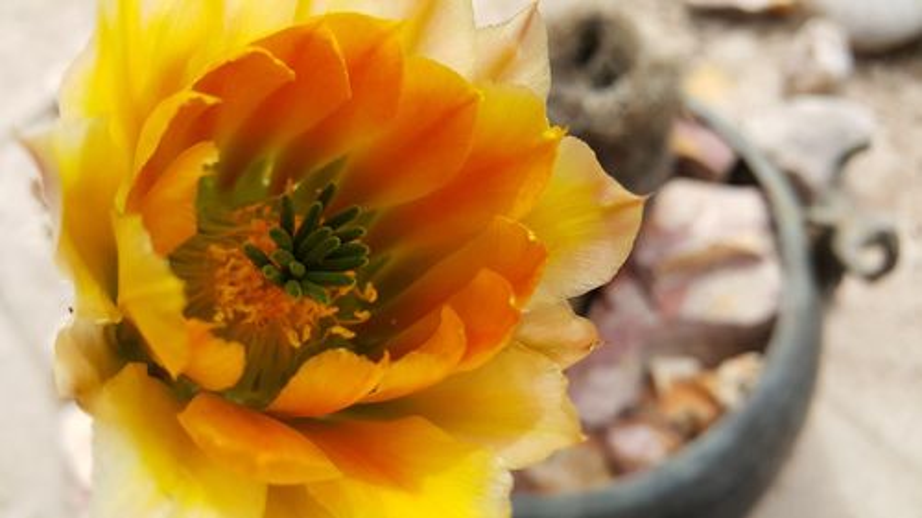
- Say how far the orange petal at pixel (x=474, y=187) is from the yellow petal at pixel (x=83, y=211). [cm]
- about 5.0 cm
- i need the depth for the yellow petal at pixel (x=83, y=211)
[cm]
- about 25.5 cm
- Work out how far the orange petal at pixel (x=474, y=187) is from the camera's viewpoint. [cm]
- about 27.4 cm
